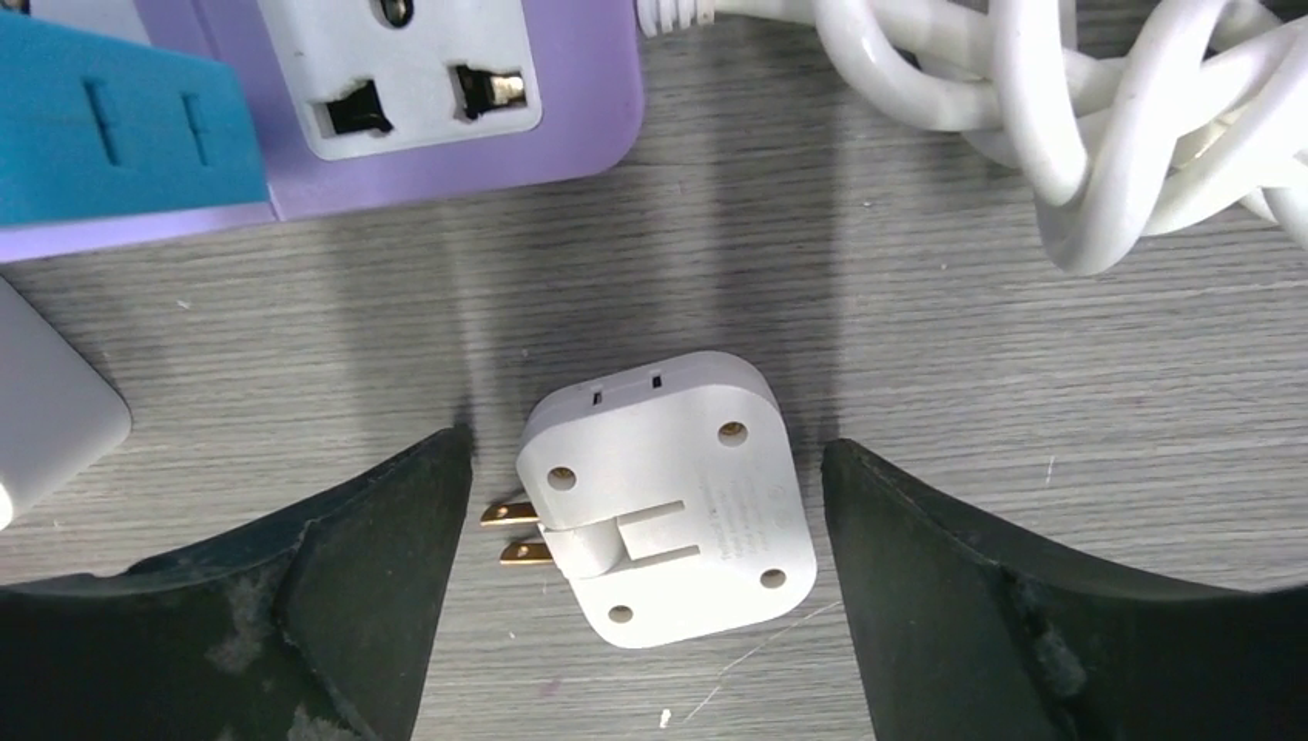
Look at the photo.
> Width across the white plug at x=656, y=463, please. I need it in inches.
~2.2 inches.
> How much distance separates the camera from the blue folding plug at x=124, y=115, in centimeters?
~6.4 centimeters.
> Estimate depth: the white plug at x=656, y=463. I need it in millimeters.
~136 millimeters.
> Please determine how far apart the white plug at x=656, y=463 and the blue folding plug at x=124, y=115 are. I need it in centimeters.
~9.8 centimeters.
